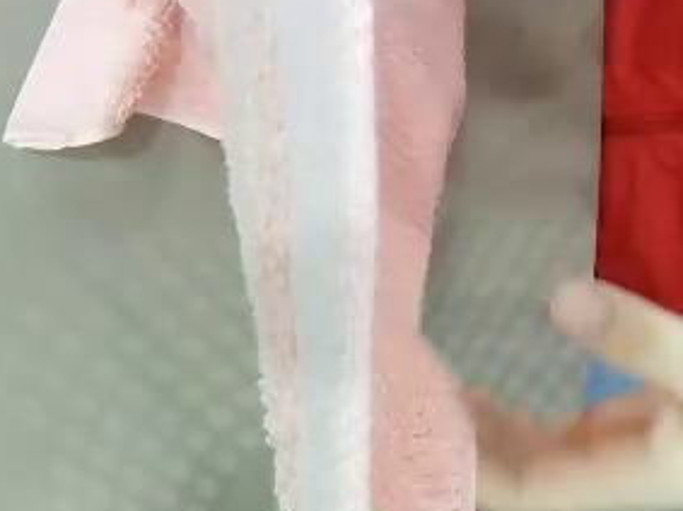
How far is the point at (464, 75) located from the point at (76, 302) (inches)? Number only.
10.8
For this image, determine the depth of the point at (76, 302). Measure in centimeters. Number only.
48.3
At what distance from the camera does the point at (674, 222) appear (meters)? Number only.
0.524
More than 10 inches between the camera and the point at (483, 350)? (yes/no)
yes
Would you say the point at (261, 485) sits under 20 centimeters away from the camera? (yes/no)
no
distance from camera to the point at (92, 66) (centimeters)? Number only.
43.6
